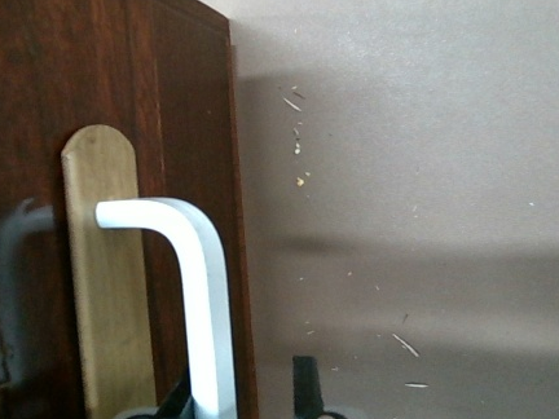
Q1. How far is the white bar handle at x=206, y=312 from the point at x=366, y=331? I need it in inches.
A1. 6.5

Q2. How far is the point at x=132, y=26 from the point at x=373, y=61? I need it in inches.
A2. 5.2

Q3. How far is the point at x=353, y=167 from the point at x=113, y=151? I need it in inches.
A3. 5.7

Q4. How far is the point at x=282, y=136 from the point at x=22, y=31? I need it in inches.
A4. 6.5

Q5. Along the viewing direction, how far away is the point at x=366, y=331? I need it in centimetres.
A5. 27.0

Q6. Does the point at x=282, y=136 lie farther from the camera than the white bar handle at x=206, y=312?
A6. yes

